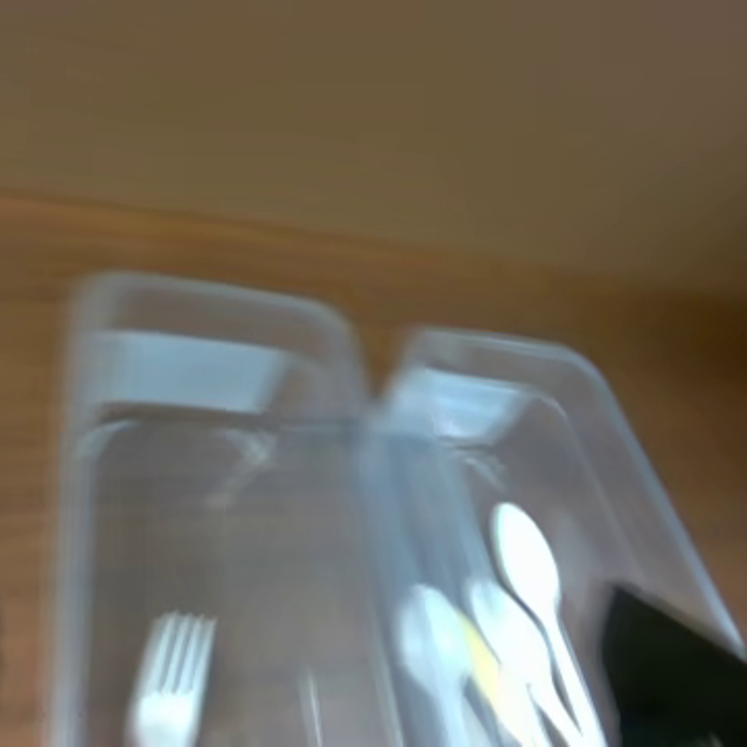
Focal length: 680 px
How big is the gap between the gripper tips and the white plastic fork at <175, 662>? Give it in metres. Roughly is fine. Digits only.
0.24
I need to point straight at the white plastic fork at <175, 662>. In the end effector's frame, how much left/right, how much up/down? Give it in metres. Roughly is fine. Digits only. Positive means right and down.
-0.05, 0.18
